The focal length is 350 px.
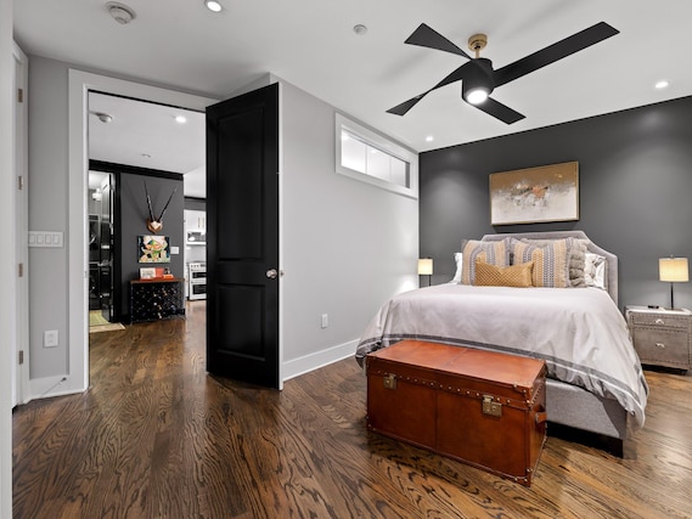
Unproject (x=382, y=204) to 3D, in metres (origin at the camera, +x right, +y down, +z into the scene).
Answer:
(0.45, -0.66, 4.21)

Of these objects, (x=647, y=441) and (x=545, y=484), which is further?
(x=647, y=441)

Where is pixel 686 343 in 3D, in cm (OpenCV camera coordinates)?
(291, 71, 285)

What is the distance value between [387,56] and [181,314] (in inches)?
214

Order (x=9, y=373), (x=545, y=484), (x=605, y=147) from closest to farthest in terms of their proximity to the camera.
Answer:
(x=9, y=373), (x=545, y=484), (x=605, y=147)

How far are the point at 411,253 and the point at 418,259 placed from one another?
7.9 inches

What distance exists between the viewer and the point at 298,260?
3.09m

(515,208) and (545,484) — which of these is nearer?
(545,484)

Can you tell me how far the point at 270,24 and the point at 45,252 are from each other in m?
2.33

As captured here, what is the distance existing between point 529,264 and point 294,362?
7.62 feet

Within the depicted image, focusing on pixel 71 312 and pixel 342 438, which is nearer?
pixel 342 438

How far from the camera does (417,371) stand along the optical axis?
6.08ft

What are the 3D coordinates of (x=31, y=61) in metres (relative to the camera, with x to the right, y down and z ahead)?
(-2.29, -1.45, 2.70)

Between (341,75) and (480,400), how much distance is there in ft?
8.69

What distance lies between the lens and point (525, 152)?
13.5ft

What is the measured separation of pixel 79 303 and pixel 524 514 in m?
3.22

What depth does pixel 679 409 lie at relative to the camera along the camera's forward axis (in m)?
2.25

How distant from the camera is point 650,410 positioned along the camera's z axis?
2243mm

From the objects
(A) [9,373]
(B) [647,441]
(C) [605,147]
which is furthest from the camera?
(C) [605,147]

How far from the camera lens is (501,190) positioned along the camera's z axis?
4241 mm

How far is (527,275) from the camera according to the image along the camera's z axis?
316 centimetres

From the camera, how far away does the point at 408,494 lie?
1.52 metres

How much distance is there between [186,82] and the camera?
122 inches
